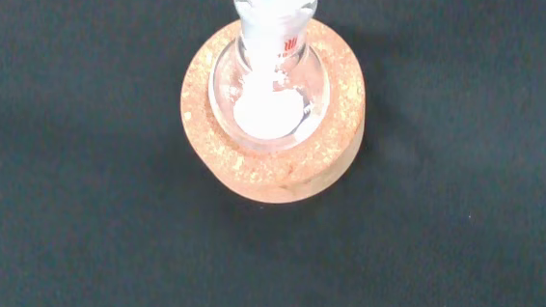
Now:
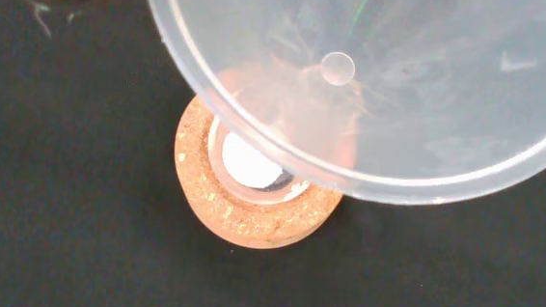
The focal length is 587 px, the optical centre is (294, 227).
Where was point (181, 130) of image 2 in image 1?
[185, 90]
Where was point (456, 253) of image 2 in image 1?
[504, 175]
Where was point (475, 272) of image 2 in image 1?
[528, 193]
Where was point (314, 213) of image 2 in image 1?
[328, 151]
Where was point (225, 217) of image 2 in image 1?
[236, 168]
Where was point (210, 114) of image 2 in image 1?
[210, 67]
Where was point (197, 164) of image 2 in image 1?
[203, 120]
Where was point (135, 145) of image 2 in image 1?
[154, 119]
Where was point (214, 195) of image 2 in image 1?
[223, 148]
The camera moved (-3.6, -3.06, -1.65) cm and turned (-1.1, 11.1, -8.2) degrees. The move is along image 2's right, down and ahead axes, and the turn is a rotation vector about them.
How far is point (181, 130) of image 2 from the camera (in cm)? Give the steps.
In image 1: (185, 90)
Lens distortion: small
Without the rotation = (185, 90) rotated by (1.1, -11.1, 8.2) degrees = (84, 47)
Shift in x = 84 - 181 = -97 px
Pixels from centre = 84 - 294 = -210 px
Depth = (focal length × move right - pixels from centre × move ahead) / shift = (587 × (-3.6) - (-210) × (-1.65)) / (-97) = (-2113.2 - 346.5) / (-97) = -2459.7 / (-97) = 25.4 cm
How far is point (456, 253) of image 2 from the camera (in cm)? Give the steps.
In image 1: (504, 175)
Lens distortion: small
Without the rotation = (504, 175) rotated by (1.1, -11.1, 8.2) degrees = (389, 188)
Shift in x = 389 - 456 = -67 px
Pixels from centre = 389 - 294 = 95 px
Depth = (focal length × move right - pixels from centre × move ahead) / shift = (587 × (-3.6) - 95 × (-1.65)) / (-67) = (-2113.2 - (-156.75)) / (-67) = -1956.45 / (-67) = 29.2 cm
